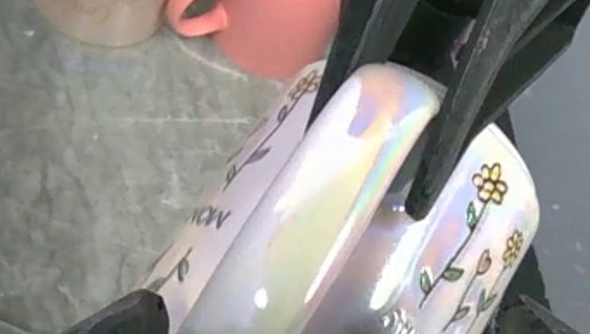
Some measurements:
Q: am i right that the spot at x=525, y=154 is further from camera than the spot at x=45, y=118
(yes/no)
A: Yes.
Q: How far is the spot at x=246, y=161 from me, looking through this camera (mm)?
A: 192
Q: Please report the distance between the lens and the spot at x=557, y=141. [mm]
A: 577
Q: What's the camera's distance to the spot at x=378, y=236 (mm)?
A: 169
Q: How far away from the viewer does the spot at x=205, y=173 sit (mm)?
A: 465
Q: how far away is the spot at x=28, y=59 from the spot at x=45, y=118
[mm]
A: 42
